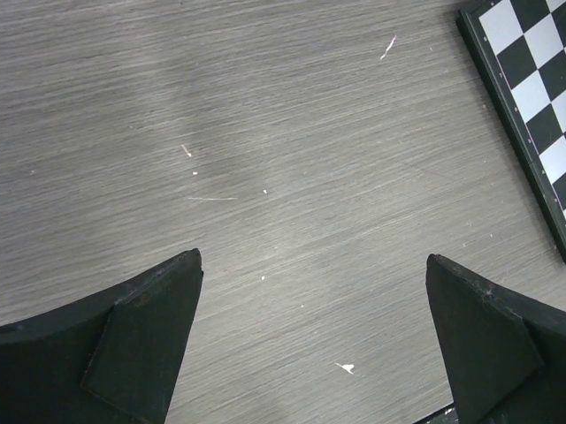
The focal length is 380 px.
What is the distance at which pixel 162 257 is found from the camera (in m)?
0.304

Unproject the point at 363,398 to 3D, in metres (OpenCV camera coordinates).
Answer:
(0.081, 0.187, 0.373)

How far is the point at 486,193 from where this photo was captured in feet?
1.202

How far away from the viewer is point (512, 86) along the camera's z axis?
32.9 centimetres

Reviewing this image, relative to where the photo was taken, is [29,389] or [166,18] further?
[166,18]

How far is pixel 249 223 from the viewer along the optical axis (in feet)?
1.036

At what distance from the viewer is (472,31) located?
31.0 cm

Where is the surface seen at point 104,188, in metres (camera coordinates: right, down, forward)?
(-0.127, -0.017, 0.287)

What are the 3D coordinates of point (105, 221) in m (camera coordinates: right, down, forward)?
(-0.128, 0.007, 0.291)

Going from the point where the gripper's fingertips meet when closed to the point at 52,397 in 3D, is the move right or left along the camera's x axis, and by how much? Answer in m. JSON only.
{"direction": "left", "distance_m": 0.052}

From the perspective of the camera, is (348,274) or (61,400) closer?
(61,400)

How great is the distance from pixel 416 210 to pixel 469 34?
0.160 m

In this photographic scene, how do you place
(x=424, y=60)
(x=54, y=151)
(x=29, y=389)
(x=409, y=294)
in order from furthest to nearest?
1. (x=409, y=294)
2. (x=424, y=60)
3. (x=54, y=151)
4. (x=29, y=389)

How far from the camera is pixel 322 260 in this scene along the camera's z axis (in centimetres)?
33.7

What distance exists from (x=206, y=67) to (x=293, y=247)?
15.7 centimetres

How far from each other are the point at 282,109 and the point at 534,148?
0.248 meters

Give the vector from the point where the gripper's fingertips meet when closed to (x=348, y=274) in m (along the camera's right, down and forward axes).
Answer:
(0.049, 0.038, 0.197)

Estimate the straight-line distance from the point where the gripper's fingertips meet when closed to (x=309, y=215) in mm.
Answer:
179

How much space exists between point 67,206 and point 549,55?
0.427 metres

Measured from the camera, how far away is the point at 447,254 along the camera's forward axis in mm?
368

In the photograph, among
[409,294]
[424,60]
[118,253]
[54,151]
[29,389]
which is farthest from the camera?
[409,294]

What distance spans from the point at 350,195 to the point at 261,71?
0.126 metres

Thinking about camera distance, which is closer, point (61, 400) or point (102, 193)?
point (61, 400)

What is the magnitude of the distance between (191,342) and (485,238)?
0.985ft

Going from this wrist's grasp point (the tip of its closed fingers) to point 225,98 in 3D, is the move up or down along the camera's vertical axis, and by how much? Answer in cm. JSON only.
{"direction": "up", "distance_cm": 10.5}

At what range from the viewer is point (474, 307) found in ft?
0.323

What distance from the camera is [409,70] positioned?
0.325 meters
